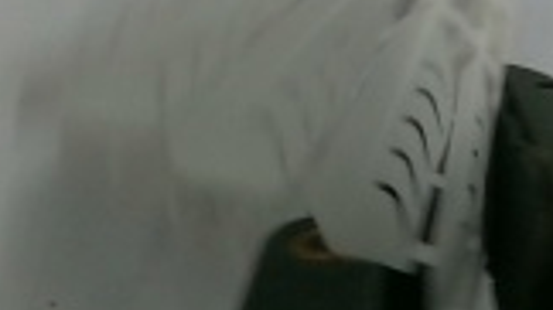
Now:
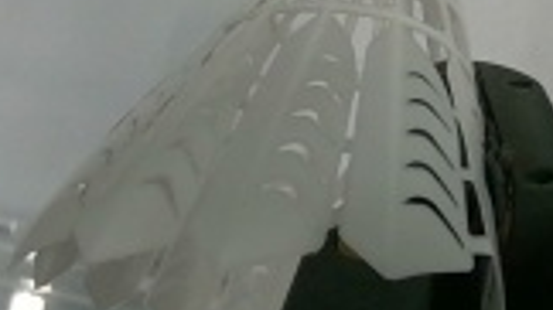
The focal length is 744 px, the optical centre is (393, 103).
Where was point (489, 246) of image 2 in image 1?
on the gripper
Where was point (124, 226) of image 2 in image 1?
moved
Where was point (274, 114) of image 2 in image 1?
moved
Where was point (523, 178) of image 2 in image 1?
on the gripper
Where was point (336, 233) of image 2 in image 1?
on the gripper
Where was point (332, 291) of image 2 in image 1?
on the gripper
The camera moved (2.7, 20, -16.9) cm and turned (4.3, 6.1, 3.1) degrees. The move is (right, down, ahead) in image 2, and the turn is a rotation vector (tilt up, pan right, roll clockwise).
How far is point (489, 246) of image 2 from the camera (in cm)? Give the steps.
Match in image 1: it moves with the camera, so can't triangulate
Estimated depth: about 8.1 cm
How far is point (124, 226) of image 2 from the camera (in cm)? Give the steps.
Match in image 1: it moved, so can't triangulate
Estimated depth: about 9.0 cm
